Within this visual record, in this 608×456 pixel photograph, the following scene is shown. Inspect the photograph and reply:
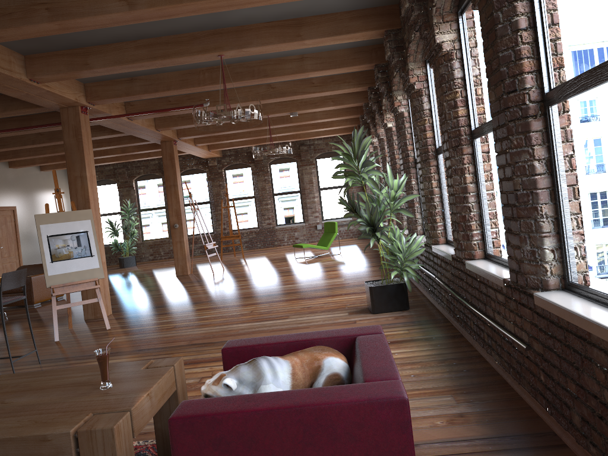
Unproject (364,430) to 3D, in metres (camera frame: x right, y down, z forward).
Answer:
(0.21, 0.79, 1.84)

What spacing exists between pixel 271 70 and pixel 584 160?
218 inches

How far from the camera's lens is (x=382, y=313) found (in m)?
5.81

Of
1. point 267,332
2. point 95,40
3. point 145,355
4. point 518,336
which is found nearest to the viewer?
point 518,336

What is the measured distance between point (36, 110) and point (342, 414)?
744 centimetres

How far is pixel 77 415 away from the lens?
7.05 feet

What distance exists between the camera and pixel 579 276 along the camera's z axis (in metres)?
2.63

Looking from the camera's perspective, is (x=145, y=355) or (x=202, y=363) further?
(x=145, y=355)

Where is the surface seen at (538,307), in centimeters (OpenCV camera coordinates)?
(123, 54, 276)

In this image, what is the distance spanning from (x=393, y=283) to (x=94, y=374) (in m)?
3.83

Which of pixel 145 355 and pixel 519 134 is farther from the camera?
pixel 145 355

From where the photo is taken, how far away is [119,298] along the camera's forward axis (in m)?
9.46

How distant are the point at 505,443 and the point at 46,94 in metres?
6.52

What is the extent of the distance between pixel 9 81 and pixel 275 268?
6622 mm

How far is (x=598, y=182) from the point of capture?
92.0 inches

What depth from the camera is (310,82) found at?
8.84m

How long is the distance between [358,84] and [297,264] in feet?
14.5

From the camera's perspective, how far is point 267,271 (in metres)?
10.9

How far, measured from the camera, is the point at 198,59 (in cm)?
613

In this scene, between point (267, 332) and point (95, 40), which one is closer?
point (267, 332)

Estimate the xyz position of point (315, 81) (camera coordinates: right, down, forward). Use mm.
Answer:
(195, -2052, 8841)

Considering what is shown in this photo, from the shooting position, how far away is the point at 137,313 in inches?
302

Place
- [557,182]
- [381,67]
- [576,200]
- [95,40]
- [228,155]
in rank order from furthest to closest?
[228,155] > [381,67] > [95,40] > [557,182] > [576,200]
